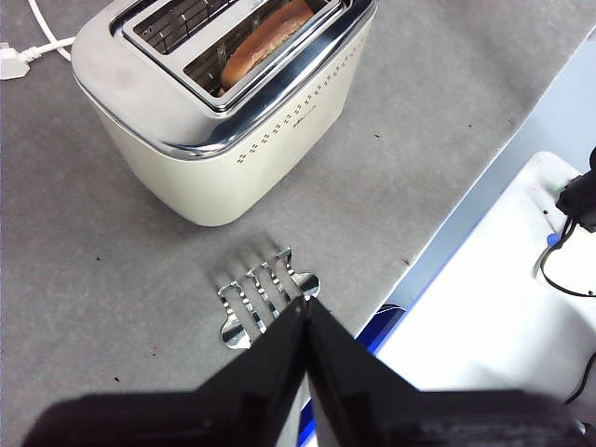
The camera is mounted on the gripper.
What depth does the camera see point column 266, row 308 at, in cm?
Roughly 44.8 cm.
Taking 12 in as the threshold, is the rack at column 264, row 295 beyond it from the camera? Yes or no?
Yes.
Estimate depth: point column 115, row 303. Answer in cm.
Roughly 43.1 cm.
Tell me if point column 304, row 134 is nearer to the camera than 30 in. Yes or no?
Yes.
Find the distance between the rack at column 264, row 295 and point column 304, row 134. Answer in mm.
Roughly 175 mm.
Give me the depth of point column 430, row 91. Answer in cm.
Roughly 56.3 cm.
